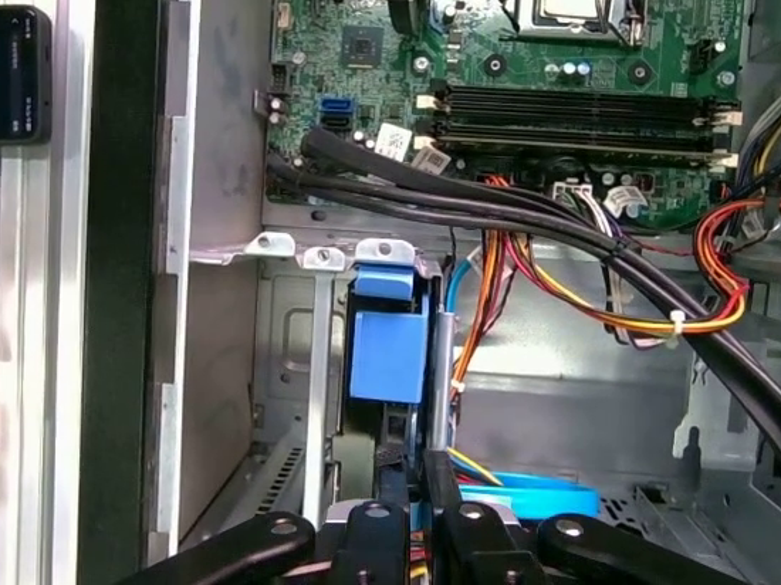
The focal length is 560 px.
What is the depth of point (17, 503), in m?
0.346
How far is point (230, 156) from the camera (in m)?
0.263
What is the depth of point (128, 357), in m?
0.154
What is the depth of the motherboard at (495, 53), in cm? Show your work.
Actual size ≈ 24.4 cm
Edge pixels: (272, 41), (739, 68)
Apparent size = sqrt((739 - 272)^2 + (68 - 41)^2) = 468 px
Depth = focal length * actual size / apparent size = 560 * 24.4 / 468 = 29.2 cm
